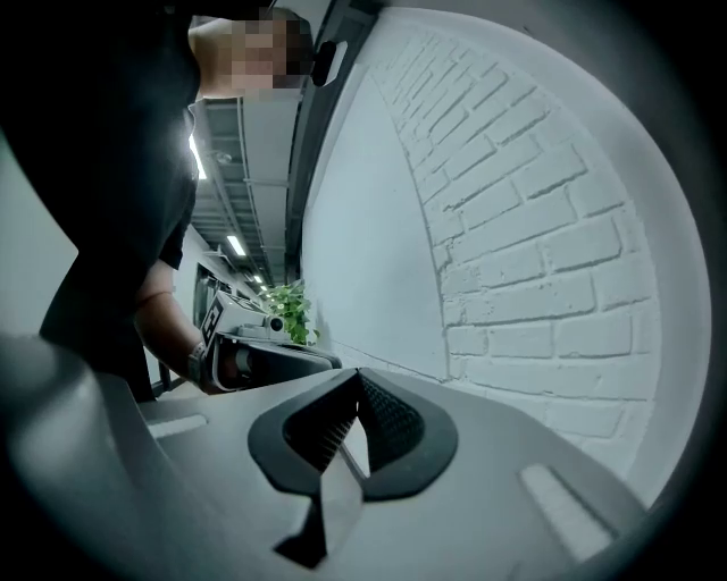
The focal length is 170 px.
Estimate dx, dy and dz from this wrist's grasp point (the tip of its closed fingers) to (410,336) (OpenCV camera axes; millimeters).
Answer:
(120, 72, 302)

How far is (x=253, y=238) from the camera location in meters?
4.34

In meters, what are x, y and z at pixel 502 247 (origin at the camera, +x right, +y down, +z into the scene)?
(0.194, -0.054, 0.201)

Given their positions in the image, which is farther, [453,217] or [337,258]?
[337,258]

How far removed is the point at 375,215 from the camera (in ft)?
1.73

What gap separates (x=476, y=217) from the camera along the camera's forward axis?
0.23 meters

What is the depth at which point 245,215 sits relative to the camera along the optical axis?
3.60 metres

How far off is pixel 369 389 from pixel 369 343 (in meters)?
0.54

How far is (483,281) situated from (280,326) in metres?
0.30

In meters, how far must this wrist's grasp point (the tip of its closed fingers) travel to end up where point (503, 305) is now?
0.23

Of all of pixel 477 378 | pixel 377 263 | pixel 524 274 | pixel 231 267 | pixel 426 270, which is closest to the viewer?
pixel 524 274

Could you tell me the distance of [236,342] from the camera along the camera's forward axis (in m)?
0.14

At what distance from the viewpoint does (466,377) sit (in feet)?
0.86

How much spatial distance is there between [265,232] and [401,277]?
179.00 inches

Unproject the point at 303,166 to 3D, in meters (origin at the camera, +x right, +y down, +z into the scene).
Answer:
(-0.947, -1.859, 2.251)

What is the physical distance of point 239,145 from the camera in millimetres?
2166

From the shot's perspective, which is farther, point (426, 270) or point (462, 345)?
point (426, 270)

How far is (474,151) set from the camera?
0.686ft

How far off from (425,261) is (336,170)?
87.9 centimetres

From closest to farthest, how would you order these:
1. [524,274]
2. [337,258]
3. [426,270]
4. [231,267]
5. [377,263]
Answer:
[524,274], [426,270], [377,263], [337,258], [231,267]

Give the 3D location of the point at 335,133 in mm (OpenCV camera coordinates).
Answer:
(-207, -1075, 957)

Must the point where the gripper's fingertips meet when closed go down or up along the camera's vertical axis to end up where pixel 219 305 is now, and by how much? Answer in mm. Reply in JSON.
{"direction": "up", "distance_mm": 31}

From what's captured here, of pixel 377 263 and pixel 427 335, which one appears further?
pixel 377 263

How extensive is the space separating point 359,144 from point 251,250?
17.991 feet

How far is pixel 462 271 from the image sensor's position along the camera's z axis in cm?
26.8

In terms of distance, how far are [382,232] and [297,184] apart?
2918 mm

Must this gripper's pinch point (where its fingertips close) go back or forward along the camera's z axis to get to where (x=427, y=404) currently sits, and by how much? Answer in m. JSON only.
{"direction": "back", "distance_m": 0.042}
